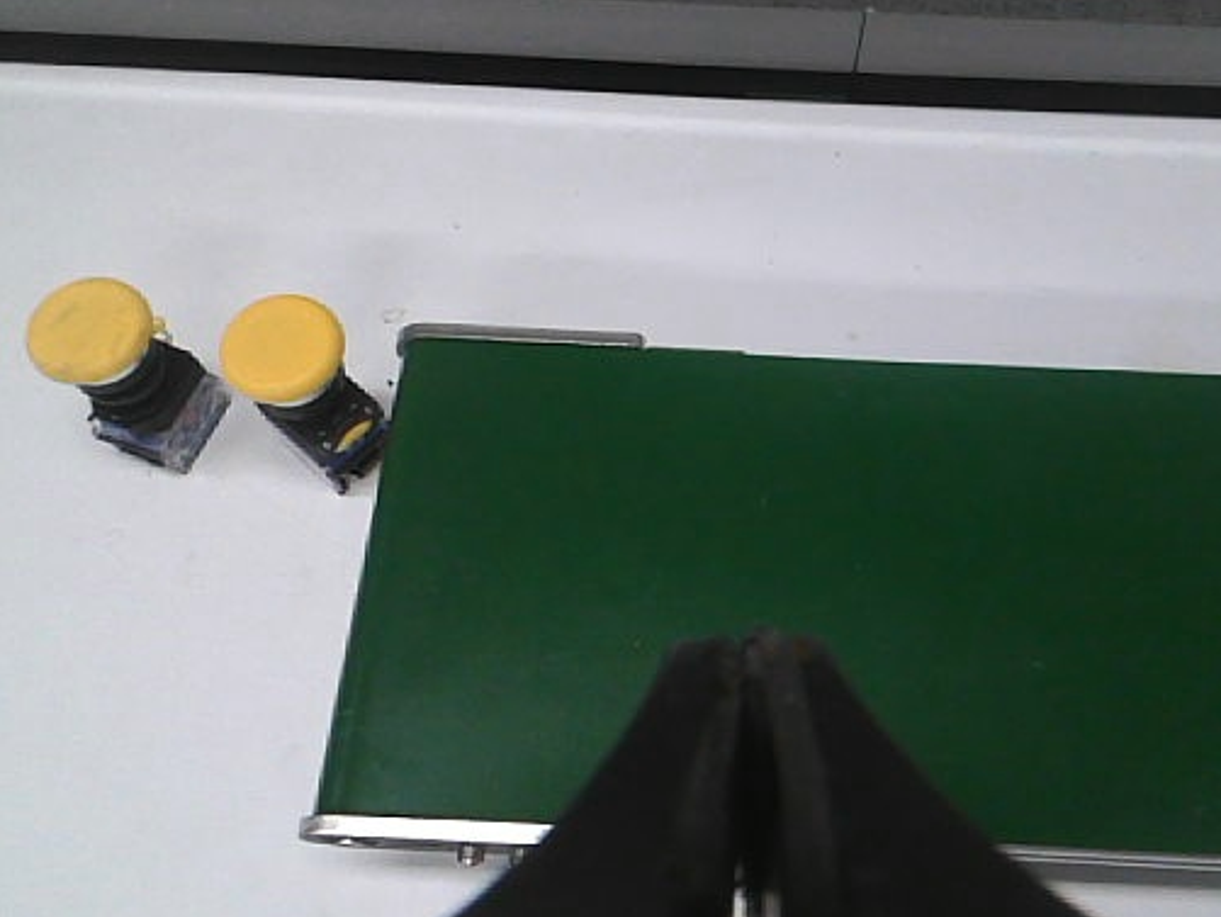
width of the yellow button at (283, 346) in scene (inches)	1.4
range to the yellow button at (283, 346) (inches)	14.7
